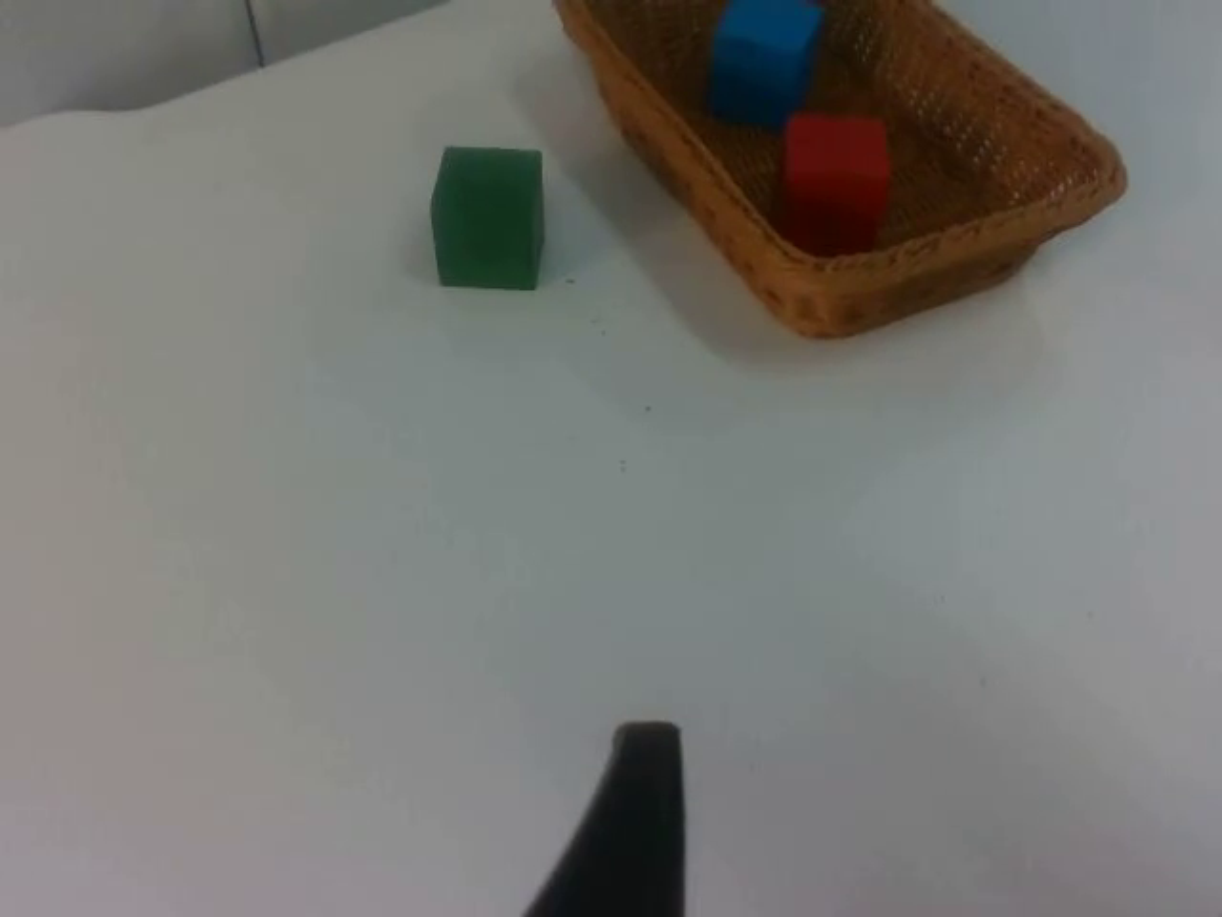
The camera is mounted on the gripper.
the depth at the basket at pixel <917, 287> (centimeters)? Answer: Approximately 55.6 cm.
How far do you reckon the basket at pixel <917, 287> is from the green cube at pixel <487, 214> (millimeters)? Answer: About 206 mm, straight-line.
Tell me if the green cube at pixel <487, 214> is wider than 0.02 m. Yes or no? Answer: yes
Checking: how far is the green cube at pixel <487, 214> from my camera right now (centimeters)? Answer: Approximately 55.8 cm.
